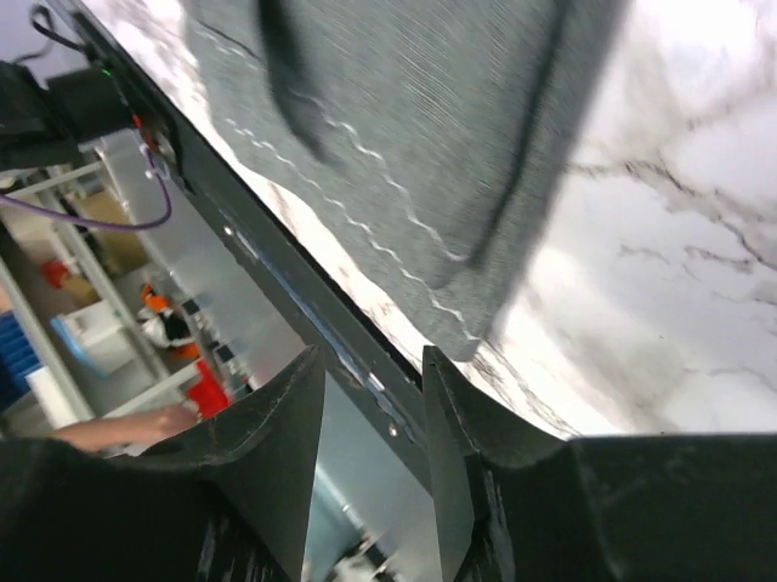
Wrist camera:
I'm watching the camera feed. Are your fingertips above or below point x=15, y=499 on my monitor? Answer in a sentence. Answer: The fingertips appear above point x=15, y=499 in the photo.
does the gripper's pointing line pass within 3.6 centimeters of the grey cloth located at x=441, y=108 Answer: No.
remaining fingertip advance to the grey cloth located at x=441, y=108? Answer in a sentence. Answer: The axial distance from the jaws to the grey cloth located at x=441, y=108 is 72 millimeters.
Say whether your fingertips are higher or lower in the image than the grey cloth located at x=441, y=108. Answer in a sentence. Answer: In the image, the fingertips appear lower than the grey cloth located at x=441, y=108.
